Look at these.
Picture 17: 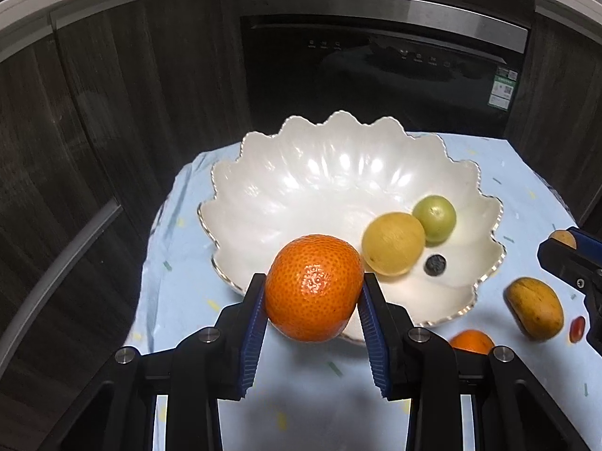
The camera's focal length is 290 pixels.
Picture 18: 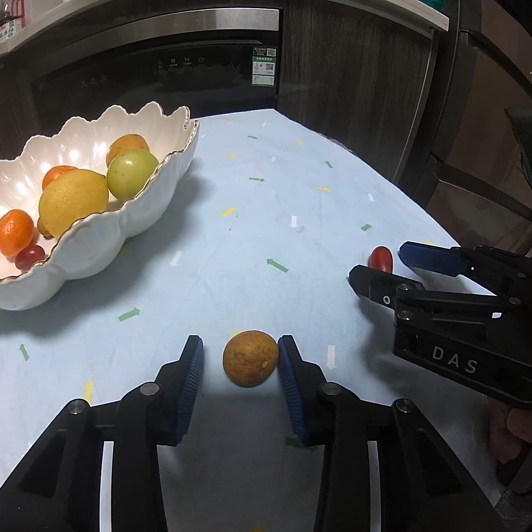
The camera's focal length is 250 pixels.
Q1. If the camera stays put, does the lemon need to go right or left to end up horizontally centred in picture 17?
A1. left

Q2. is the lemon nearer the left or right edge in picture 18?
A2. left

